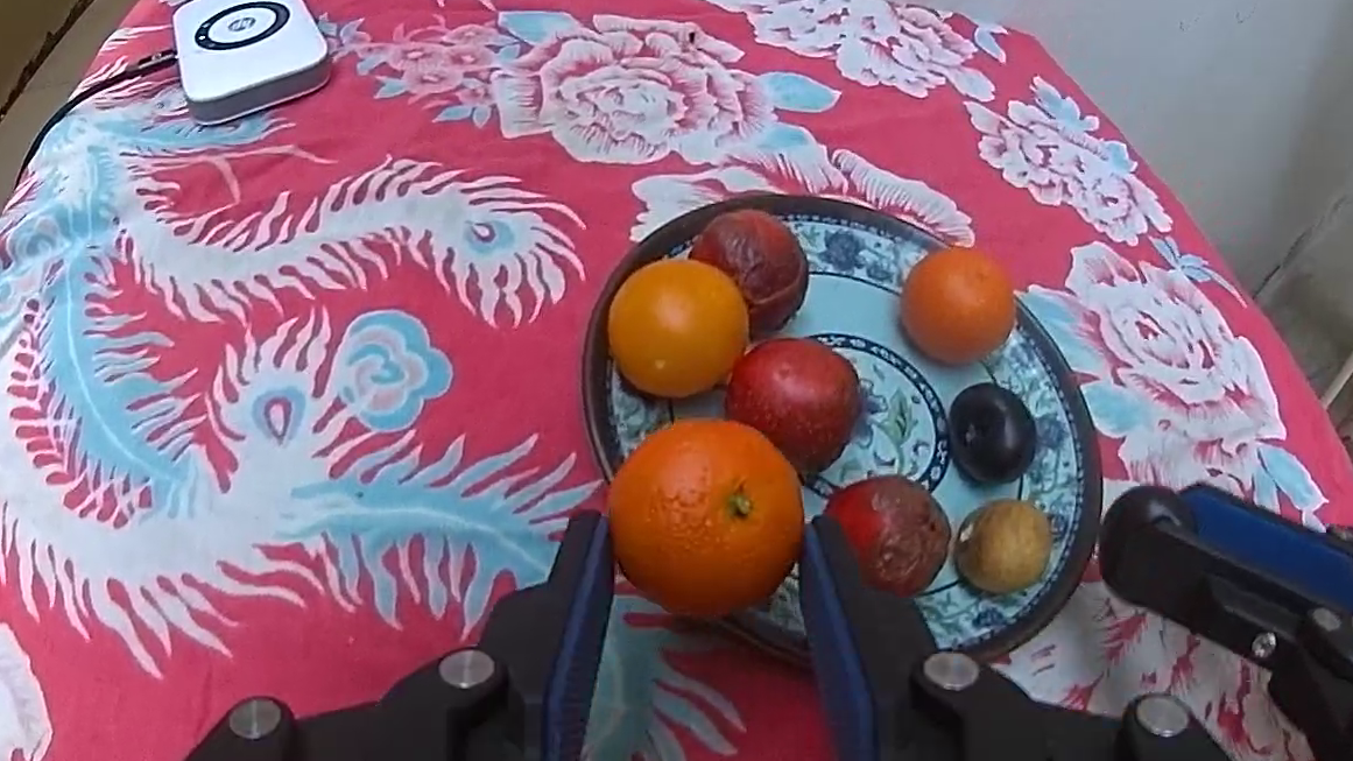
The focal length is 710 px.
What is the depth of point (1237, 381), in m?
0.252
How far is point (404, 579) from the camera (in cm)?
14.0
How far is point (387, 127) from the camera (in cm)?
22.5
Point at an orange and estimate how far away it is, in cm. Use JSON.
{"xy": [704, 516], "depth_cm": 10.8}
